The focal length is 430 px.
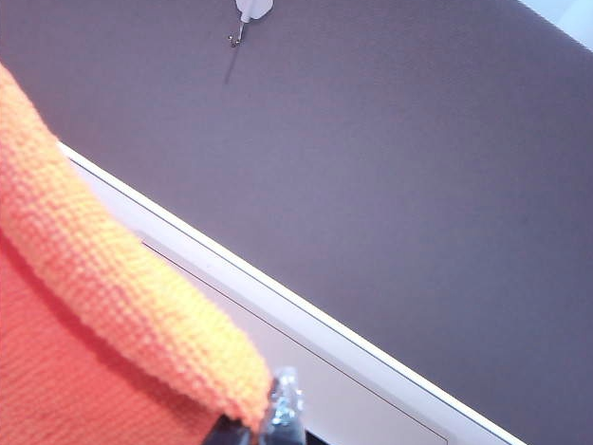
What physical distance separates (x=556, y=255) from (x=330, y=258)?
19.3 centimetres

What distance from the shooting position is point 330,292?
0.44 metres

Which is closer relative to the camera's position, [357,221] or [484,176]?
[484,176]

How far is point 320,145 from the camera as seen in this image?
36.7cm

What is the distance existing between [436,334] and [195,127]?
0.31m

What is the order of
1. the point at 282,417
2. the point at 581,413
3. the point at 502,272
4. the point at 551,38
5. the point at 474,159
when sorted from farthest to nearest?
1. the point at 581,413
2. the point at 502,272
3. the point at 474,159
4. the point at 551,38
5. the point at 282,417

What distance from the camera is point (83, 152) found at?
0.45 meters

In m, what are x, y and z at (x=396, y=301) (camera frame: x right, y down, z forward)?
(0.098, 0.078, 0.424)

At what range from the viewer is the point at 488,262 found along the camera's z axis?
37.3 cm

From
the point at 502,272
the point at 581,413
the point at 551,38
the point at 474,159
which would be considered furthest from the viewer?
the point at 581,413

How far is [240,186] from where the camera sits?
0.41 metres

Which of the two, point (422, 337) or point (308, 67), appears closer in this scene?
point (308, 67)

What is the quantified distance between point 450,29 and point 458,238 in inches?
6.61

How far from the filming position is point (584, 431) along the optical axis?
1.423 feet

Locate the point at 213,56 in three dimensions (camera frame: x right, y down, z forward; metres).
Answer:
(-0.069, -0.137, 0.357)

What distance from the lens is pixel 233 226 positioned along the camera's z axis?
17.33 inches

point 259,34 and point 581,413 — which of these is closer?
point 259,34

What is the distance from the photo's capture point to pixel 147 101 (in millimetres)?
398

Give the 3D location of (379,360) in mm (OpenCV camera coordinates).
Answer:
(91, 152, 477)

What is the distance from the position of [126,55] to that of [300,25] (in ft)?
0.53

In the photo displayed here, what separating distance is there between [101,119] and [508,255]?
15.51 inches

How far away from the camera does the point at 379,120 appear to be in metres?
0.34

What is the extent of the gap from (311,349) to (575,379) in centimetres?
25.1
